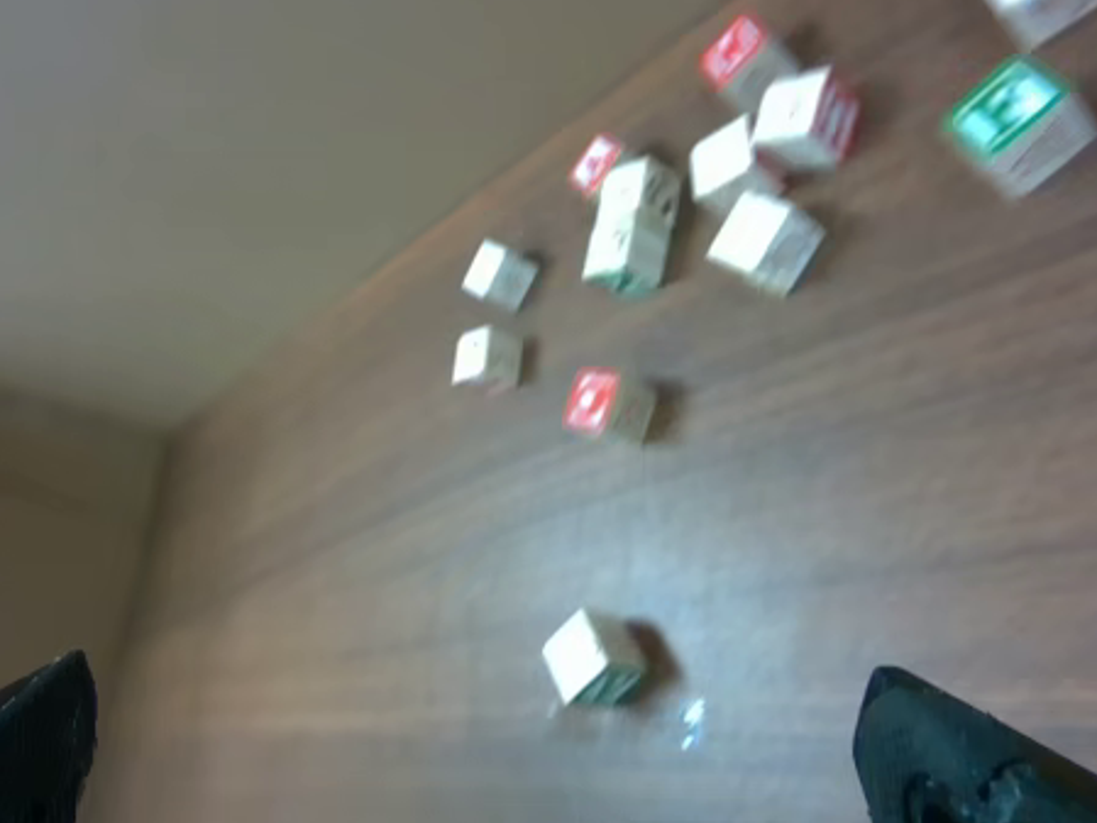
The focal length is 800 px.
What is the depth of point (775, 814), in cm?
29.5
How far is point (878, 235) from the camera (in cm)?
33.1
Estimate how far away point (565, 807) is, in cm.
37.2
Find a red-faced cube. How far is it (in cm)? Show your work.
Position in the image: (612, 404)
Edge pixels: (569, 393), (648, 420)
Apparent span = sqrt((648 - 569)**2 + (420 - 393)**2) = 83 px
Real span ~ 4.1 cm
Depth = focal length * real span / apparent span = 800 * 4.1 / 83 = 39.5 cm
